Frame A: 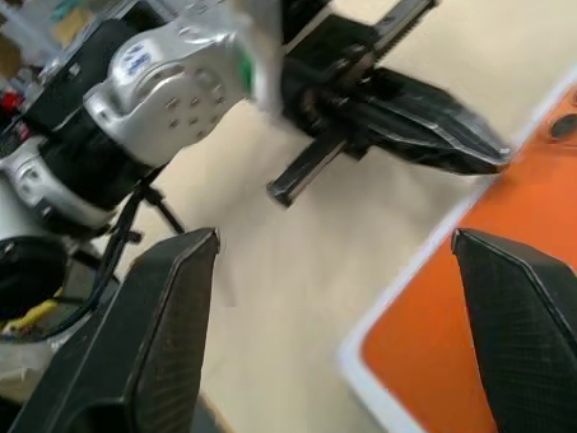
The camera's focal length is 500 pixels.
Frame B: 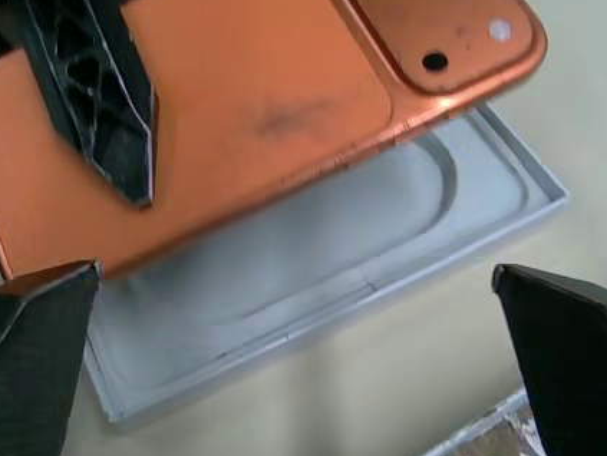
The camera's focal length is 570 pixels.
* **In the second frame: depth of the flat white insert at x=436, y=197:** 218 millimetres
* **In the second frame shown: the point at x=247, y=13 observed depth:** 148 millimetres
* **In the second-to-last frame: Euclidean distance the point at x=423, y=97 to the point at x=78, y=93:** 182 millimetres
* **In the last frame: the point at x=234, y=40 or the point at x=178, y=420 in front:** The point at x=234, y=40
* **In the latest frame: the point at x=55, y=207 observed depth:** 131 millimetres
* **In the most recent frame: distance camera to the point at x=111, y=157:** 130 millimetres
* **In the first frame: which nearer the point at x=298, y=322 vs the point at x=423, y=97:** The point at x=423, y=97
